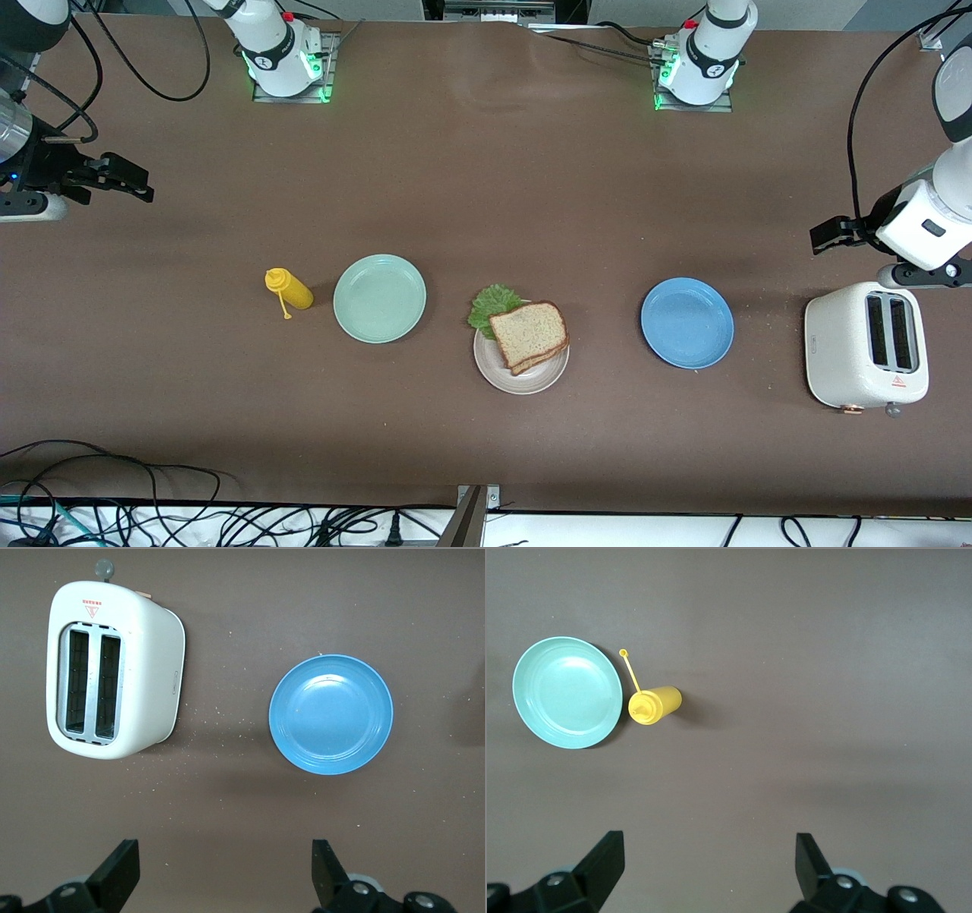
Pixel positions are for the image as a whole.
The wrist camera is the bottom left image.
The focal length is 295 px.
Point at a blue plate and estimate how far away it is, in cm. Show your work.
Pixel: (331, 715)
Edge pixels: (287, 758), (375, 670)
Apparent size = √((375 − 287)² + (758 − 670)²) = 124 px
Actual size ≈ 19.8 cm
Distance = focal length × actual size / apparent size = 295 × 19.8 / 124 = 47.1 cm
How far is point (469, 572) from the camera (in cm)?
44.5
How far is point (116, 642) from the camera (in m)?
0.387
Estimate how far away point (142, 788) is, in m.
0.564
